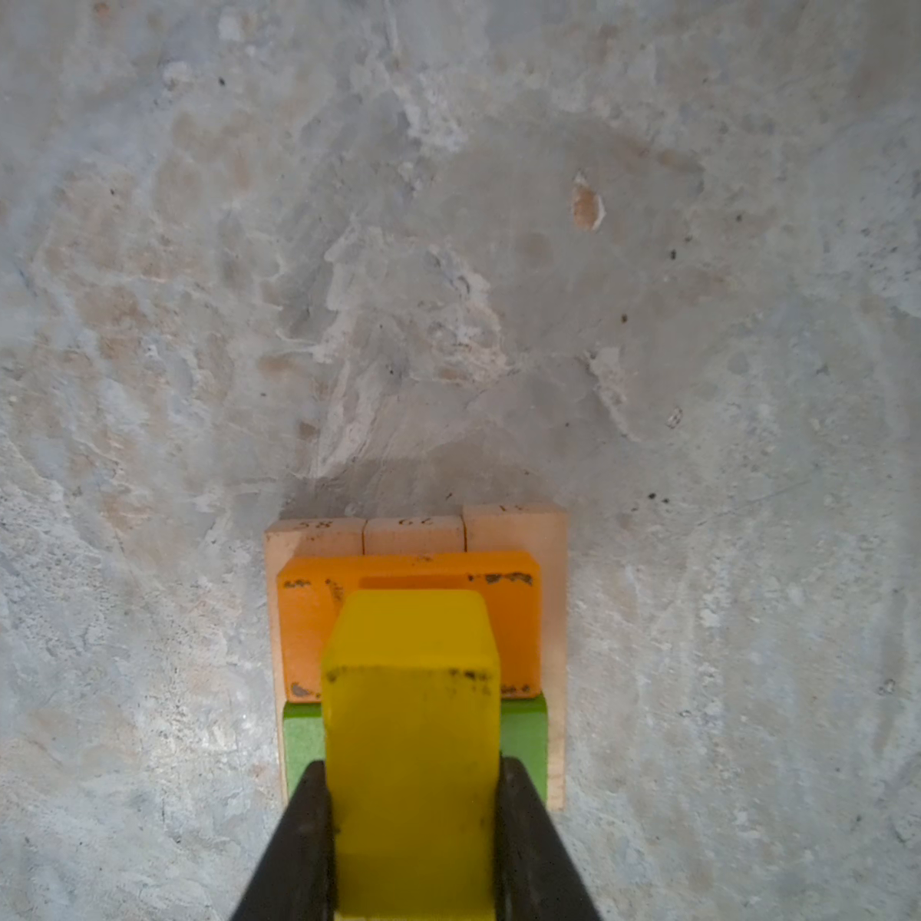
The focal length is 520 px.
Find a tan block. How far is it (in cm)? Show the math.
Position in the image: (412, 534)
Edge pixels: (364, 538), (464, 534)
Apparent span = √((464 − 364)² + (538 − 534)²) = 100 px
True span ≈ 2.5 cm
Distance = focal length × true span / apparent span = 520 × 2.5 / 100 = 13.0 cm
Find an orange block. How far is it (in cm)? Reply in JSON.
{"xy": [308, 630], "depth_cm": 11.4}
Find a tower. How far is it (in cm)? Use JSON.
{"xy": [513, 534], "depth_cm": 12.5}
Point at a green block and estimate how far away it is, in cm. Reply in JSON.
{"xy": [301, 745], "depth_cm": 11.6}
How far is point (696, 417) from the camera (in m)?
0.134
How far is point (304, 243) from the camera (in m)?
0.129
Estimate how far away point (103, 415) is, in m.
0.136
